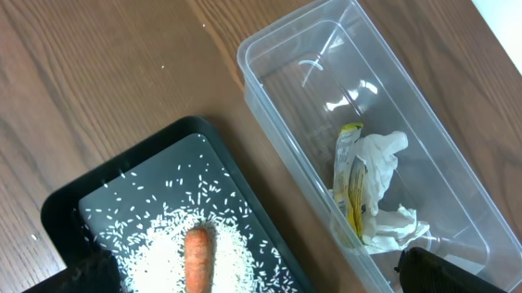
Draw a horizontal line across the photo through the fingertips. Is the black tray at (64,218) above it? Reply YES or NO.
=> YES
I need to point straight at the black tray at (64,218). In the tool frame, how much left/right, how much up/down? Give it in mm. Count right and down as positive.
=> -202, 122
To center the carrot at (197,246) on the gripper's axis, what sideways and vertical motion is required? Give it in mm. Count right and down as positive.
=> -60, 146
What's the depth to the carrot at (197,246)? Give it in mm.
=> 311
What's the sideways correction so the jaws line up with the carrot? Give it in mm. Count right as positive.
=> -60
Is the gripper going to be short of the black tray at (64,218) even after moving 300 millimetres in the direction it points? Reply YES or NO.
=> NO
